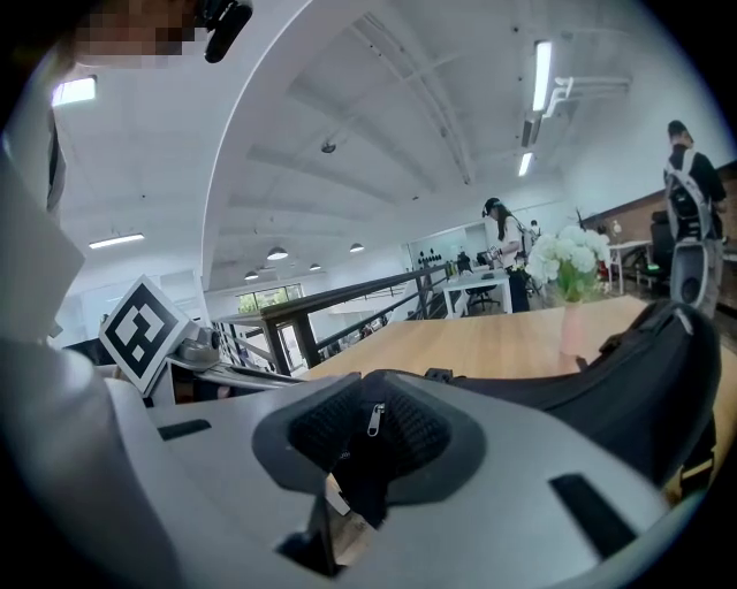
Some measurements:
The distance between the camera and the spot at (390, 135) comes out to 2.6 m.
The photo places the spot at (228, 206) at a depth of 3.1 m.
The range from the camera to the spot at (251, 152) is 2.2 m.
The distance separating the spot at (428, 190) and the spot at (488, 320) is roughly 5.5 m.
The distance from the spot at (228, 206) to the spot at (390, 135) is 3.8 m.
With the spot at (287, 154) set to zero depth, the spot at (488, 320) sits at -1.9 m.
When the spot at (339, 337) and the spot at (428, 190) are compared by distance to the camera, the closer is the spot at (339, 337).
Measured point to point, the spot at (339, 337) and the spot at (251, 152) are 3.5 m apart.
